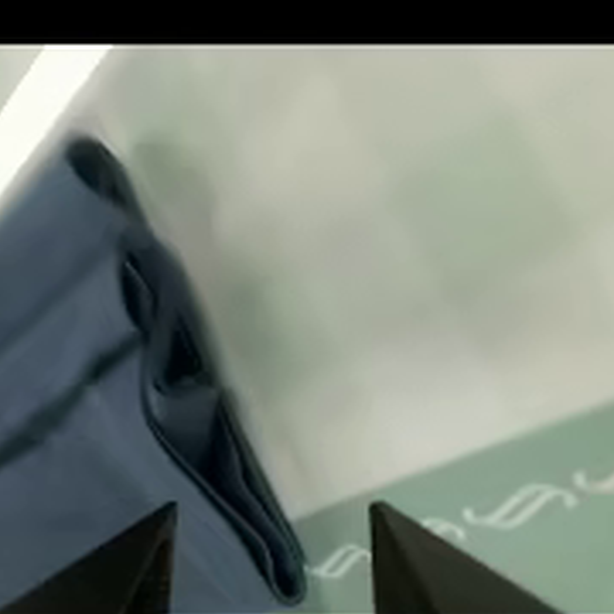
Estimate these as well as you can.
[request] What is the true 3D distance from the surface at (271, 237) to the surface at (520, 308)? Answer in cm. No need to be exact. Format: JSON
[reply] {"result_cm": 9}
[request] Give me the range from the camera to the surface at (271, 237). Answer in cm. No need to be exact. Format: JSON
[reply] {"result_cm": 27}
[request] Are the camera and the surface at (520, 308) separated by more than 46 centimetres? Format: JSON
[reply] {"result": false}
